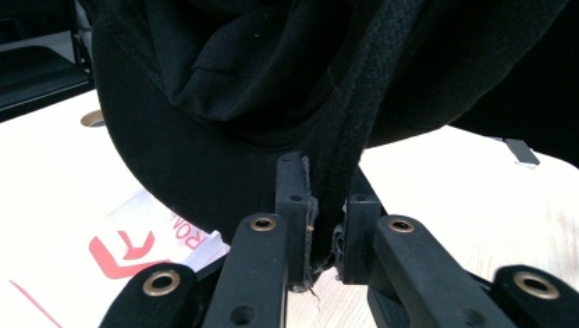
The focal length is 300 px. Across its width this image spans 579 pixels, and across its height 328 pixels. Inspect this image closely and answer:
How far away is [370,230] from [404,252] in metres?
0.02

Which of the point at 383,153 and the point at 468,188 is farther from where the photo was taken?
the point at 383,153

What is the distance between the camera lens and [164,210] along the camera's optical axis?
0.706ft

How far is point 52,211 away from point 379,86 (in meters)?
0.31

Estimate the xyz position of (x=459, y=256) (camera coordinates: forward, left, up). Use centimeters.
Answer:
(24.1, -13.7, -7.4)

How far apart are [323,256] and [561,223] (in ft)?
0.99

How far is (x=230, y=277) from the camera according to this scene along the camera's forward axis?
5.7cm

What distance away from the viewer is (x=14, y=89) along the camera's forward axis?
0.89m

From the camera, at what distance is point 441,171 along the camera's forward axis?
32.4 centimetres

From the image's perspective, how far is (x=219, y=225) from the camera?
0.17 metres

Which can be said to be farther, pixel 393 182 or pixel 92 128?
pixel 92 128

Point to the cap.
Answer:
[224,81]

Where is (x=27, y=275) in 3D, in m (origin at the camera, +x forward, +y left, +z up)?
(0.148, 0.130, -0.055)

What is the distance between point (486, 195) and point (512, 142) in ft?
0.41

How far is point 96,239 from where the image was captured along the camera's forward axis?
17.5 cm

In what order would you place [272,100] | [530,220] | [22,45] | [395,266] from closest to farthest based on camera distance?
[395,266], [272,100], [530,220], [22,45]

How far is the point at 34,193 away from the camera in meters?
0.28

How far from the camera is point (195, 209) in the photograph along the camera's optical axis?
174 mm
